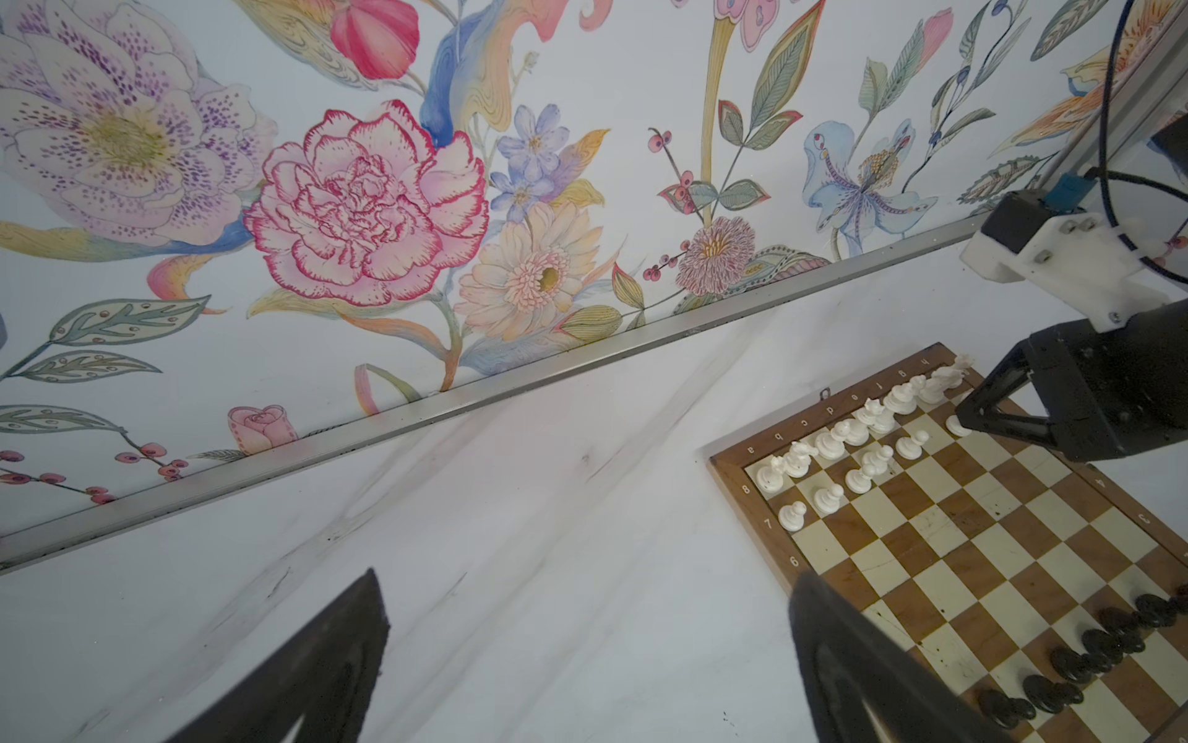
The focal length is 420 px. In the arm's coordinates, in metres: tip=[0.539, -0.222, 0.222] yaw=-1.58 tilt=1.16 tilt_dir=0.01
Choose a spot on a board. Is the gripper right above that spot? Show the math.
Board: at (992, 543)
Where the gripper would land: (605, 683)
Offset right in the picture: about 0.255 m
Offset up in the picture: about 0.063 m
Picture right, in the arm's axes = (cos(yaw), sin(yaw)) = (cos(-1.58), sin(-1.58)) = (-0.009, -1.000)
Picture up, in the arm's axes = (-sin(yaw), cos(yaw)) = (1.000, -0.009)
Move = offset right * picture right + offset up * picture up = 0.255 * (-0.009, -1.000) + 0.063 * (1.000, -0.009) = (0.061, -0.256) m
Target = tip + move = (0.539, -0.222) + (0.061, -0.256) = (0.600, -0.478) m
Distance to move = sqrt(0.061^2 + (-0.256)^2) = 0.263 m
Lined up (within 0.02 m)? 0.263 >= 0.02, so no
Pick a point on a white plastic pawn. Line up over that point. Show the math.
White plastic pawn: at (826, 499)
Where the gripper would land: (605, 683)
Offset right in the picture: about 0.157 m
Offset up in the picture: about 0.092 m
Picture right, in the arm's axes = (cos(yaw), sin(yaw)) = (cos(-1.58), sin(-1.58)) = (-0.009, -1.000)
Picture up, in the arm's axes = (-sin(yaw), cos(yaw)) = (1.000, -0.009)
Move = offset right * picture right + offset up * picture up = 0.157 * (-0.009, -1.000) + 0.092 * (1.000, -0.009) = (0.091, -0.158) m
Target = tip + move = (0.539, -0.222) + (0.091, -0.158) = (0.630, -0.380) m
Distance to move = sqrt(0.091^2 + (-0.158)^2) = 0.182 m
Lined up before moving (within 0.02 m)? 0.182 >= 0.02, so no
